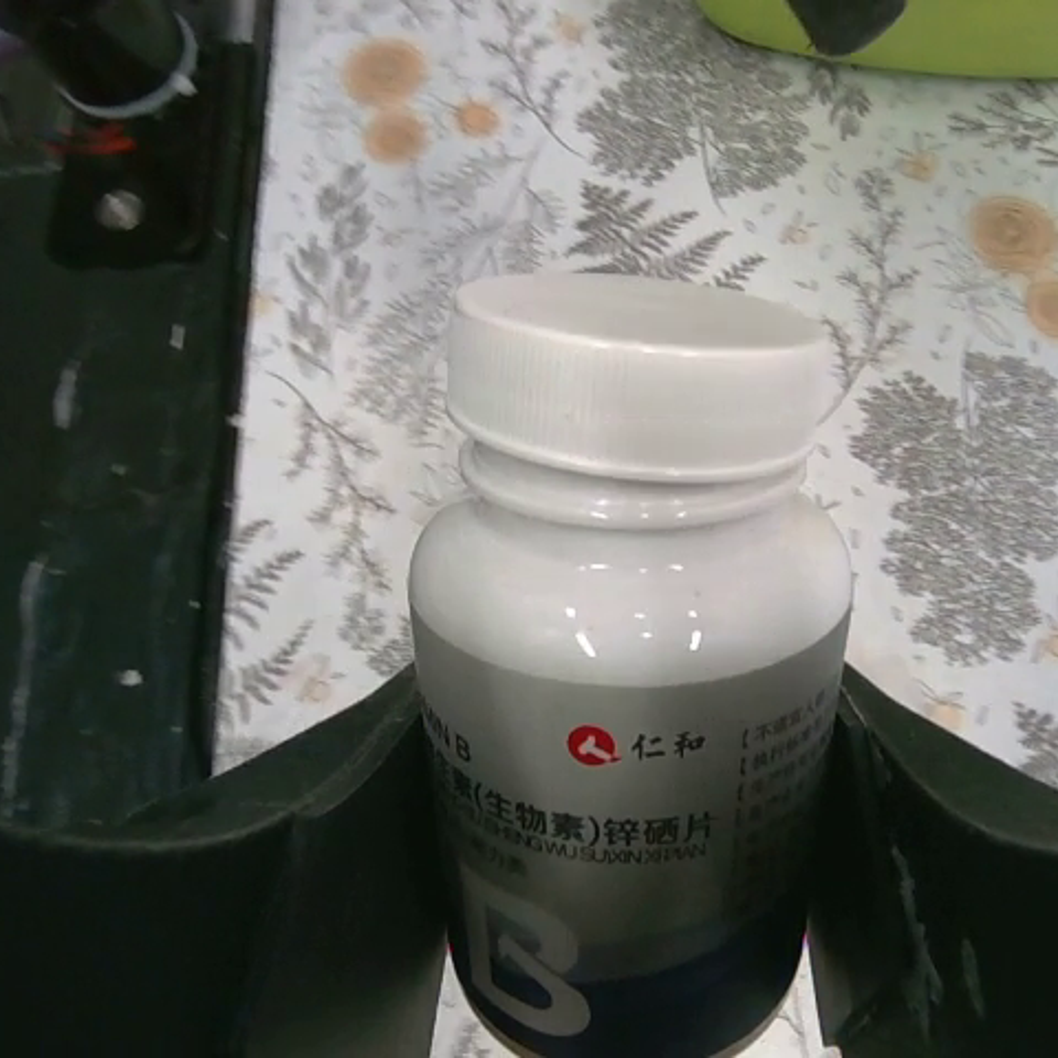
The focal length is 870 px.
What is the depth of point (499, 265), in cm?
37.9
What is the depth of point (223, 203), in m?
0.39
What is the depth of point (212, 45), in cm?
41.7
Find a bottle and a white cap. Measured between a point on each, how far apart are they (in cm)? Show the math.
Bottle: at (631, 596), depth ≈ 7.9 cm
White cap: at (618, 375), depth ≈ 7.3 cm
Offset across the image ≈ 1.9 cm
Depth offset = 7.9 - 7.3 = 0.6 cm
Total distance = √(offset across the image² + depth offset²) = √(1.9² + 0.6²) = 2.0 cm
